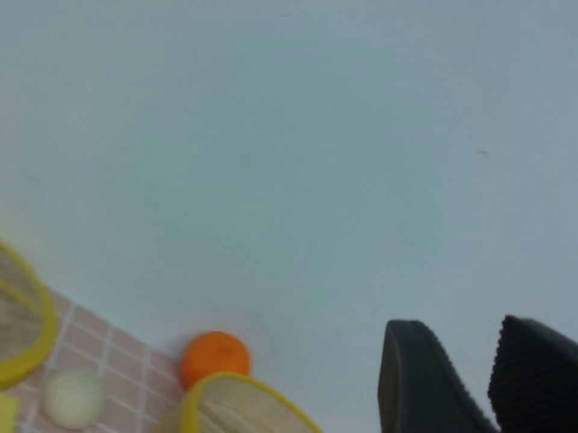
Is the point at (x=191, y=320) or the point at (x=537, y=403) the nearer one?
the point at (x=537, y=403)
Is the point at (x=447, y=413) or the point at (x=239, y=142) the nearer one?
the point at (x=447, y=413)
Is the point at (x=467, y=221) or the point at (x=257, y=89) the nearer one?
the point at (x=257, y=89)
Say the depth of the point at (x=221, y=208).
56.6 cm
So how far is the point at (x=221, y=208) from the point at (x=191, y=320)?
13.9 cm
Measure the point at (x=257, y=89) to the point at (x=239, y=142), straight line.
5.5 cm
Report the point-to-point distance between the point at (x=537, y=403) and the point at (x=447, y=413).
2.7 cm
